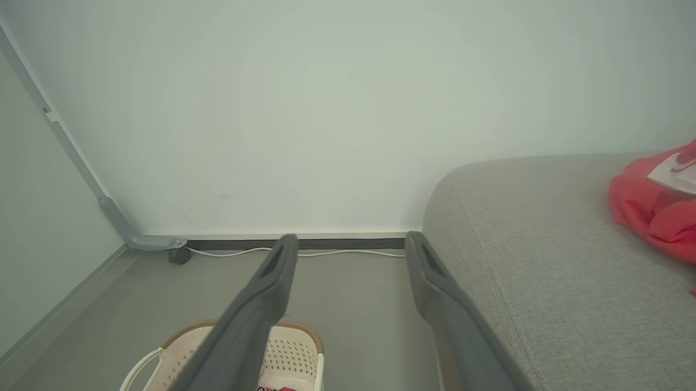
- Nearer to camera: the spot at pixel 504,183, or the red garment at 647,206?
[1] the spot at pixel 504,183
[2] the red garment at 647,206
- [2] the red garment at 647,206
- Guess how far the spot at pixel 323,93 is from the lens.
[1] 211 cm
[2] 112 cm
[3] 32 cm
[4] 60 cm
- [4] 60 cm
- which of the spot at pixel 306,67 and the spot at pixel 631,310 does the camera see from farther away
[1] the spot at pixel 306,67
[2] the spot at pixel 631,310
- [1] the spot at pixel 306,67
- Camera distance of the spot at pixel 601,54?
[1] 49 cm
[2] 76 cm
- [1] 49 cm
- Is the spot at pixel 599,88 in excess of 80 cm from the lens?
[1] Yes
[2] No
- [2] No
